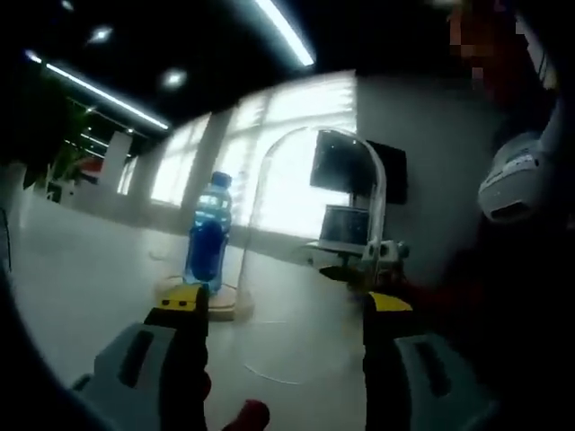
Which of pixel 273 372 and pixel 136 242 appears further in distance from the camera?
pixel 136 242

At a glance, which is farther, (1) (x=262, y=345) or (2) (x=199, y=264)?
(2) (x=199, y=264)

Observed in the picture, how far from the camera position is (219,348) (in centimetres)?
16.8

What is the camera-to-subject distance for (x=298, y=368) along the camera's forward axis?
0.158 m

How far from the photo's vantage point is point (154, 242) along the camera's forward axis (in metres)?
0.608

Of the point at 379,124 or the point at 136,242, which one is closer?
the point at 136,242

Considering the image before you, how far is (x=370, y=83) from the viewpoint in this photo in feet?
4.890

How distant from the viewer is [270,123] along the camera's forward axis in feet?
6.539

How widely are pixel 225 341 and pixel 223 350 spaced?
22mm

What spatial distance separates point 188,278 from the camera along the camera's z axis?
0.281 meters

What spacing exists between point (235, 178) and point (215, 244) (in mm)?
1883

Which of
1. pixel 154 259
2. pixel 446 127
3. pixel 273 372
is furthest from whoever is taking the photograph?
pixel 446 127

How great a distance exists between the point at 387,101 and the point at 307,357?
1.863 meters

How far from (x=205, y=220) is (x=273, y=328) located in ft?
0.663

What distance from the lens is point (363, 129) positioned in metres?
1.435

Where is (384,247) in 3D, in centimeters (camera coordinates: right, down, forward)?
(19.4, 7.9, 36.6)

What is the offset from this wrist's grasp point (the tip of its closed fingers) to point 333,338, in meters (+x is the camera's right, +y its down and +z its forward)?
(0.065, 0.148, 0.114)

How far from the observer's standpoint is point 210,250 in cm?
28.2

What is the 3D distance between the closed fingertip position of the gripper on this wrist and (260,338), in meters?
0.165

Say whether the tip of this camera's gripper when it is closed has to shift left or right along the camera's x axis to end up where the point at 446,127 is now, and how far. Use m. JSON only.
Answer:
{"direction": "right", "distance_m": 1.249}

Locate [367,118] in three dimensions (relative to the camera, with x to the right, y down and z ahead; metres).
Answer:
(0.656, -0.794, 1.435)

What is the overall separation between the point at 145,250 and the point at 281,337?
52.0 centimetres

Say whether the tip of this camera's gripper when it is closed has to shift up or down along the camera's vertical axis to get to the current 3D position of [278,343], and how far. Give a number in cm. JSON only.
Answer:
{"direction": "down", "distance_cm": 13.2}

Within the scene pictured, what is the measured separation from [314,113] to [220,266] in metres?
1.815

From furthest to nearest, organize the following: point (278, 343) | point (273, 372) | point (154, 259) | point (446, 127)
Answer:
point (446, 127) > point (154, 259) > point (278, 343) > point (273, 372)

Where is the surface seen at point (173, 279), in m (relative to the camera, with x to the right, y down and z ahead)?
(-0.227, 0.133, 0.294)

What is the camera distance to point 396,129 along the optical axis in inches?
50.57
